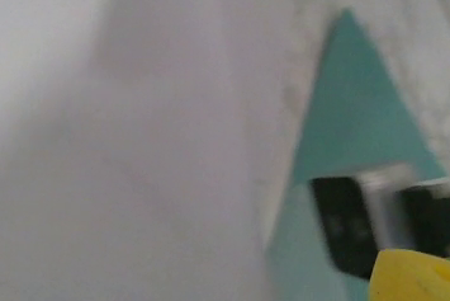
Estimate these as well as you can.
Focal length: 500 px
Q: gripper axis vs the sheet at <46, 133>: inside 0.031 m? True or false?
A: false
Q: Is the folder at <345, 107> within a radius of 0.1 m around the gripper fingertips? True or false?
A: false
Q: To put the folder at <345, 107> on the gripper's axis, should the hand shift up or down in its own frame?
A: down
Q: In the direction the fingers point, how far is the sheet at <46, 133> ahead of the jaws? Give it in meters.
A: 0.106 m
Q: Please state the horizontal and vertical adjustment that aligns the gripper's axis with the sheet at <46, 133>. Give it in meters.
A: left 0.054 m; down 0.035 m
